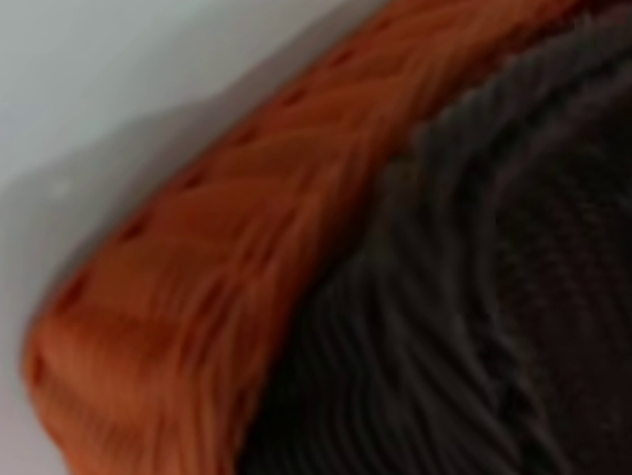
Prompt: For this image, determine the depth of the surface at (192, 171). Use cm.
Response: 27.7 centimetres.

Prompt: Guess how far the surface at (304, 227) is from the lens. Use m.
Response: 0.210 metres.

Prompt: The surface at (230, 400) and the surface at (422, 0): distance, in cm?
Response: 16.9 centimetres.

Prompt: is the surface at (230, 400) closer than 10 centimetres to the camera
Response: No.

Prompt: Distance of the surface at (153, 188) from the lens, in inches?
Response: 11.2 inches.

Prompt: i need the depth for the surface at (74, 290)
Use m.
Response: 0.258 metres.

